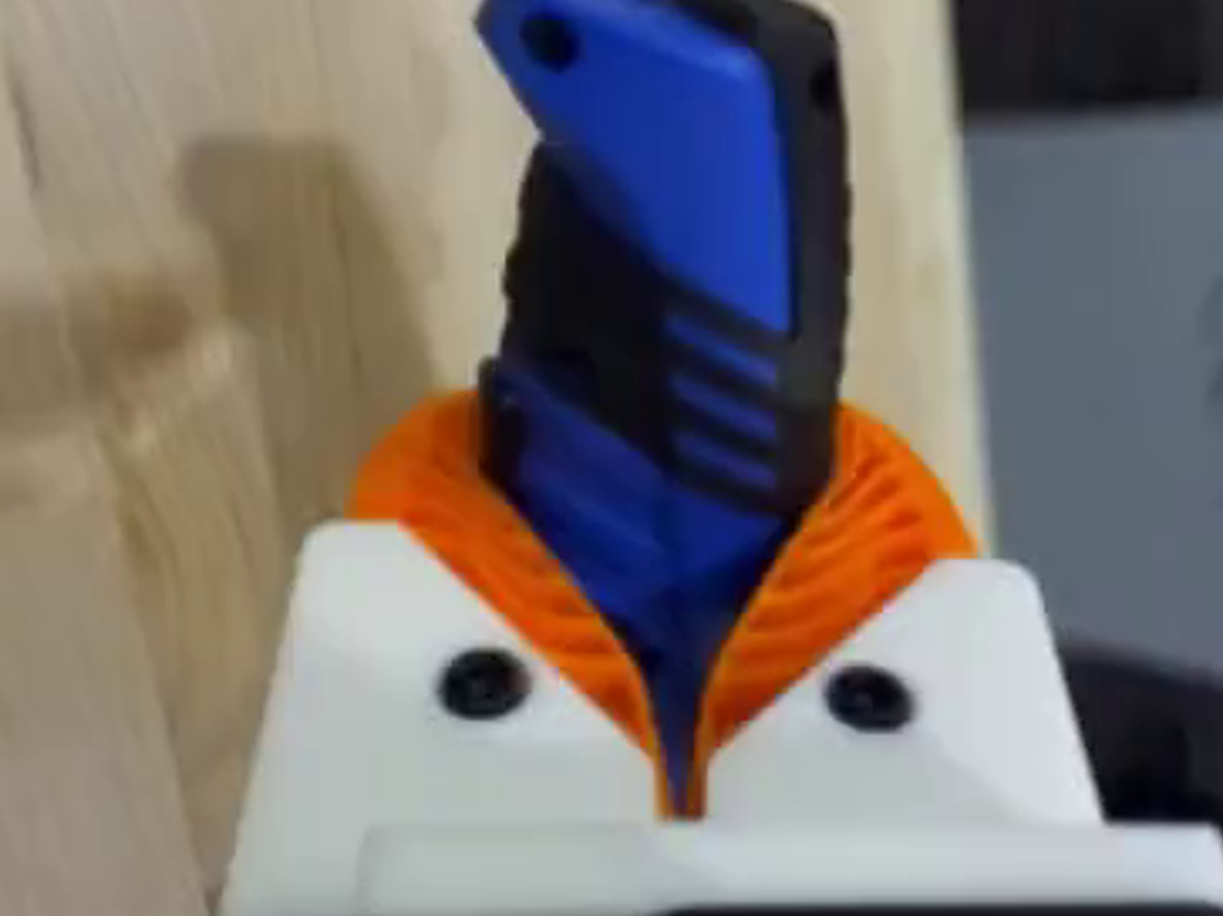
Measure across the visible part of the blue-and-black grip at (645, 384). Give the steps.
Physical span: about 4.7 cm
Edges: (480, 386), (837, 383)
Span in pixels = sqrt((837 - 480)^2 + (386 - 383)^2) = 357 px
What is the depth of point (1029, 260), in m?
1.45
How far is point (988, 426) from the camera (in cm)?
148.1
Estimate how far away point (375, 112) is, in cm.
30.8
